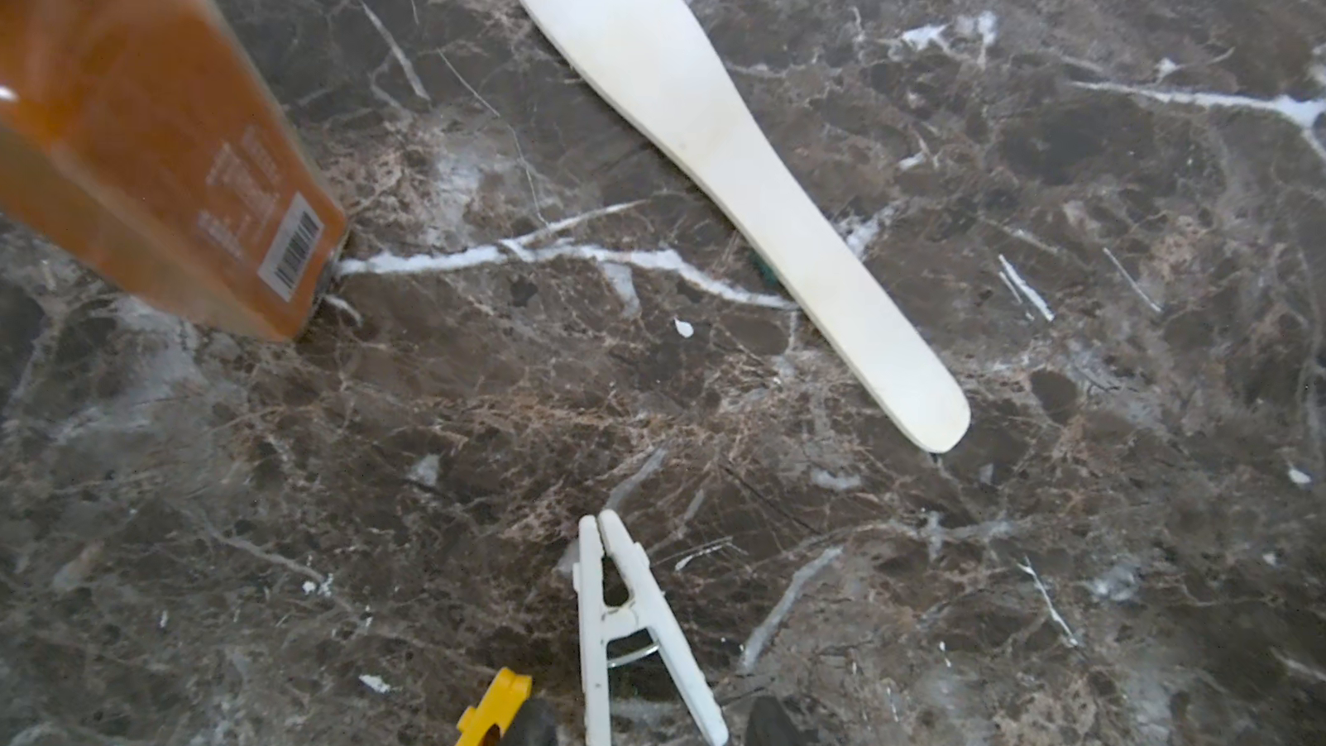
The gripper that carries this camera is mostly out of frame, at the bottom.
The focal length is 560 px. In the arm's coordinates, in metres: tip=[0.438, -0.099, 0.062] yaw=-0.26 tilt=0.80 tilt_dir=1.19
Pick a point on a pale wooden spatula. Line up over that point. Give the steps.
Pale wooden spatula: at (601, 1)
Spot straight below the gripper: (624, 690)
Offset right in the picture ≈ -0.011 m
Offset up in the picture ≈ 0.207 m
Picture right, in the arm's axes = (cos(yaw), sin(yaw)) = (cos(-0.26), sin(-0.26)) = (0.966, -0.257)
Picture up, in the arm's axes = (-sin(yaw), cos(yaw)) = (0.257, 0.966)
Move = offset right · picture right + offset up · picture up = -0.011 · (0.966, -0.257) + 0.207 · (0.257, 0.966) = (0.043, 0.203) m
New position = tip + move = (0.438, -0.099) + (0.043, 0.203) = (0.481, 0.104) m
Distance to move = √(0.043² + 0.203²) = 0.208 m
Already lined up (within 0.02 m)? 0.208 ≥ 0.02, so no
